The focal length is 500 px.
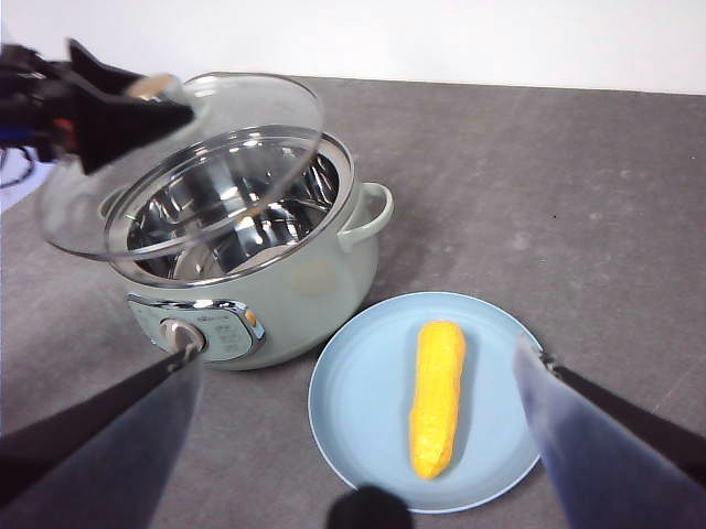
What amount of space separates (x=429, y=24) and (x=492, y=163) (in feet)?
0.89

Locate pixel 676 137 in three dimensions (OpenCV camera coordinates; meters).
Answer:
(0.376, -0.150, 0.596)

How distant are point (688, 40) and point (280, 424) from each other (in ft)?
2.15

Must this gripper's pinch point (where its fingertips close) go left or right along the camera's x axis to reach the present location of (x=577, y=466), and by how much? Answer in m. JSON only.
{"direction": "right", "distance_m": 0.045}

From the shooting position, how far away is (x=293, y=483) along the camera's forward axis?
39.3 centimetres

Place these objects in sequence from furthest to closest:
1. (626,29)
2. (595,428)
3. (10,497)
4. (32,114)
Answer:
(626,29), (32,114), (595,428), (10,497)

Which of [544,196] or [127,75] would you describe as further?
[544,196]

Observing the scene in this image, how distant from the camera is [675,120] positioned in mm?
618

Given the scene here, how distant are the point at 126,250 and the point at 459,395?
308 mm

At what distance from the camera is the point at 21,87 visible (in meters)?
0.33

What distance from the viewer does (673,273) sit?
46.1cm

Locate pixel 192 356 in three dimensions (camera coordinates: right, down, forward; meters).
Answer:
(-0.042, 0.023, 0.124)

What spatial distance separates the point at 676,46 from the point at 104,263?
2.540ft

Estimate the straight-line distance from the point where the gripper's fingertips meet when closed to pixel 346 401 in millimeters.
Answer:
308

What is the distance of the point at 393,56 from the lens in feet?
2.70

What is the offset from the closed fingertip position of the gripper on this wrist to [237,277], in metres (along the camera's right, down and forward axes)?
(-0.094, -0.015, 0.245)

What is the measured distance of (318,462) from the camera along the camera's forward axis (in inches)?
15.78

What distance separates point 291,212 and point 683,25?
525 millimetres

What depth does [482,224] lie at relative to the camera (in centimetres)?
55.9

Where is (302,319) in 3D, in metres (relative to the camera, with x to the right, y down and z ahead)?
(-0.051, 0.048, 0.425)

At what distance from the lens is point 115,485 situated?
0.09m

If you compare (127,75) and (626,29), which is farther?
(626,29)

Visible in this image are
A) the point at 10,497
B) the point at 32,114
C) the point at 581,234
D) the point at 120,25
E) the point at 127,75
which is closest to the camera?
the point at 10,497

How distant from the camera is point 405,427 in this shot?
403 millimetres

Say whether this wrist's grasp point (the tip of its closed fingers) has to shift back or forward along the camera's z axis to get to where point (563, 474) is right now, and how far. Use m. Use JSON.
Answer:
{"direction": "back", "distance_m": 0.025}

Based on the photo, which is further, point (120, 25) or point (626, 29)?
point (120, 25)
